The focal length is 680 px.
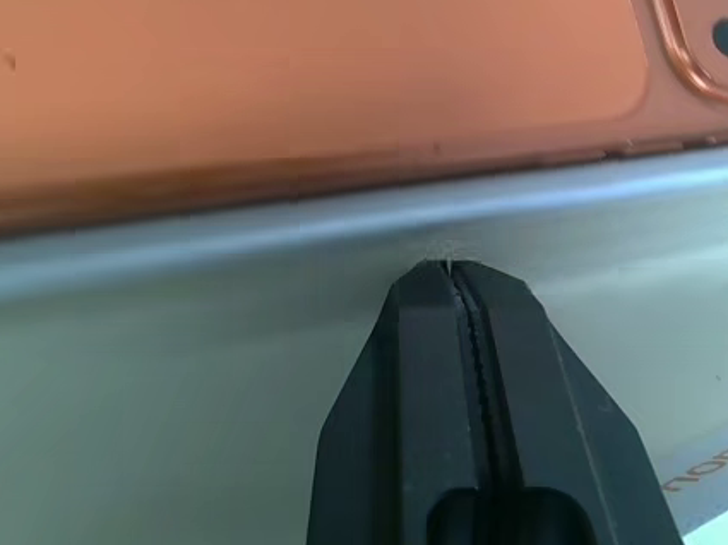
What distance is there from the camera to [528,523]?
59mm

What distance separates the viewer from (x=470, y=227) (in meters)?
0.096

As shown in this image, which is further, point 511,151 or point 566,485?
point 511,151

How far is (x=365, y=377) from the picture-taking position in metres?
0.072

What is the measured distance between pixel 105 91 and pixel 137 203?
13 mm

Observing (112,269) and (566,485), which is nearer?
(566,485)

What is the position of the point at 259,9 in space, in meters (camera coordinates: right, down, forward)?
(-0.013, -0.032, 0.082)

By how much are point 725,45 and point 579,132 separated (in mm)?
32

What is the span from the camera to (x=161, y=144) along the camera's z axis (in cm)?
7.7

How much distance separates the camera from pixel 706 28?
100mm

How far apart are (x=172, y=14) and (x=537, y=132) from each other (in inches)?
1.93

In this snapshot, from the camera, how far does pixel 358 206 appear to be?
8.8 cm

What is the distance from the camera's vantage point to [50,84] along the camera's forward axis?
0.247 ft

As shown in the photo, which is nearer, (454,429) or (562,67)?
(454,429)

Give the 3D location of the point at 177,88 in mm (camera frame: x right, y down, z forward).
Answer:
(-22, -21, 78)

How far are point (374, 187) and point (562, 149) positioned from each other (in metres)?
0.028

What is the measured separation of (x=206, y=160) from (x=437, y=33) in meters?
0.035

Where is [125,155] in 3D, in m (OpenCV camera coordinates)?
(-0.027, -0.013, 0.076)

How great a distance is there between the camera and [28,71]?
75mm

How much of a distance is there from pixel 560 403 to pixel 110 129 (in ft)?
0.185

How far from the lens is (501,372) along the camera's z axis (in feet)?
0.222
